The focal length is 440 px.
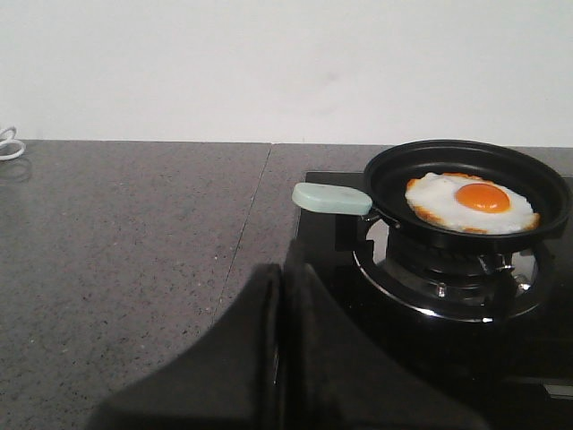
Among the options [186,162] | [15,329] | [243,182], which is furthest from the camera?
[186,162]

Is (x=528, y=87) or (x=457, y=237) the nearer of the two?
(x=457, y=237)

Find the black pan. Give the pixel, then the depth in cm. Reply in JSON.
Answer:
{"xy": [394, 184], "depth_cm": 42.8}

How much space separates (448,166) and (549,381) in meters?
0.22

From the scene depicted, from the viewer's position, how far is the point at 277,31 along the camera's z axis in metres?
0.60

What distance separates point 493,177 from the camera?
1.406 feet

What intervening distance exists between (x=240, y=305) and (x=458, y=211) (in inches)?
12.29

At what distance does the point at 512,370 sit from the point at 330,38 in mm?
454

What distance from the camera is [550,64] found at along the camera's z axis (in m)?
0.59

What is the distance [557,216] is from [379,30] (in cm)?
35.6

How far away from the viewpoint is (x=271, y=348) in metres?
0.08

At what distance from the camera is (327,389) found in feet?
0.21

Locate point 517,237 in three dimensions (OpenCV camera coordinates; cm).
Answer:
(16.2, 3.0, 31.1)

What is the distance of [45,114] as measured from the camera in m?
0.71

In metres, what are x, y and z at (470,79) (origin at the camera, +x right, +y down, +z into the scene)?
(0.253, -0.160, 0.611)

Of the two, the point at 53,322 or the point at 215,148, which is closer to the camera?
the point at 53,322

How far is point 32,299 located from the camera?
404mm

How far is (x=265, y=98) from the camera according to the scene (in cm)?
65.7
